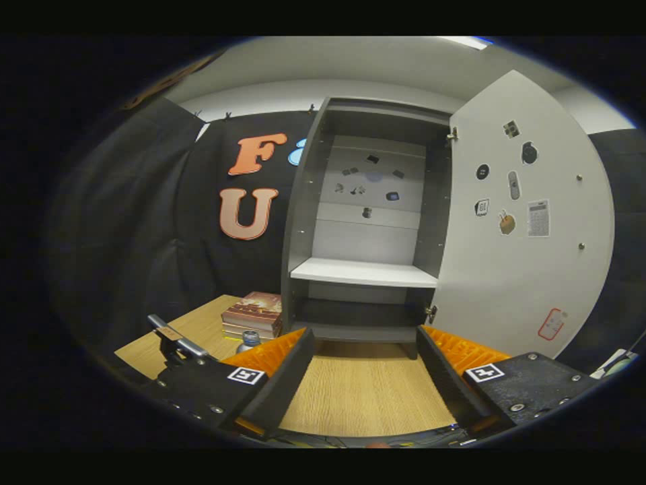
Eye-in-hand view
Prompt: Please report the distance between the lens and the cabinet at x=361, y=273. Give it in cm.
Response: Somewhere near 22.5 centimeters.

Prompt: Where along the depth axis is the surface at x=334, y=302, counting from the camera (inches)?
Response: 11.8 inches or so.

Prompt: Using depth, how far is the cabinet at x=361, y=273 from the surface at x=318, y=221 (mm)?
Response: Just about 112 millimeters.

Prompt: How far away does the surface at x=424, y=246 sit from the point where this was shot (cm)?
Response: Depth: 25.3 centimeters.

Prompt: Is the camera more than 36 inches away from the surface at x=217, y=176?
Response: no

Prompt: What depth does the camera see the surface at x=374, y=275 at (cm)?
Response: I'd estimate 21.6 centimeters.

